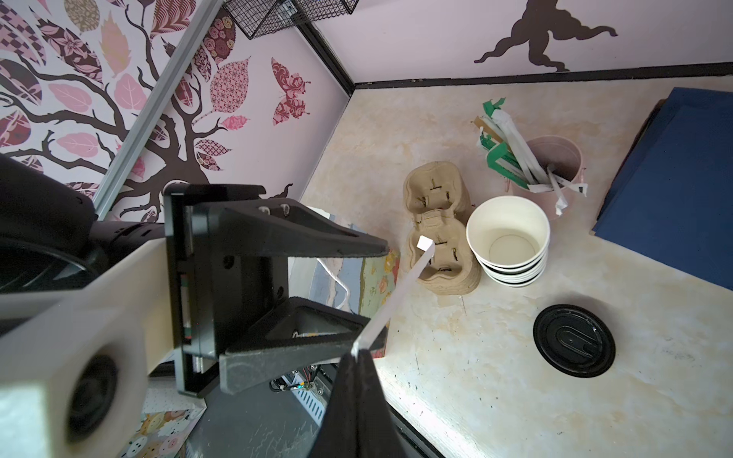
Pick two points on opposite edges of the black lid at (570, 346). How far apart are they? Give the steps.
True size ≈ 8.8 cm
Edge pixels: (556, 368), (592, 313)
Size in the image = √((592 - 556)² + (368 - 313)²) = 66 px
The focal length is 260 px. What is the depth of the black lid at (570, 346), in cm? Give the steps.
Distance = focal length × true size / size in the image = 260 × 8.8 / 66 = 34.7 cm
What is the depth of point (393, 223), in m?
0.641
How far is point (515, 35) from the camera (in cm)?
54.9
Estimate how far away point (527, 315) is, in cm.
43.2
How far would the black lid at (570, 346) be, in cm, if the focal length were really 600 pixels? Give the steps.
Distance = focal length × true size / size in the image = 600 × 8.8 / 66 = 80.0 cm
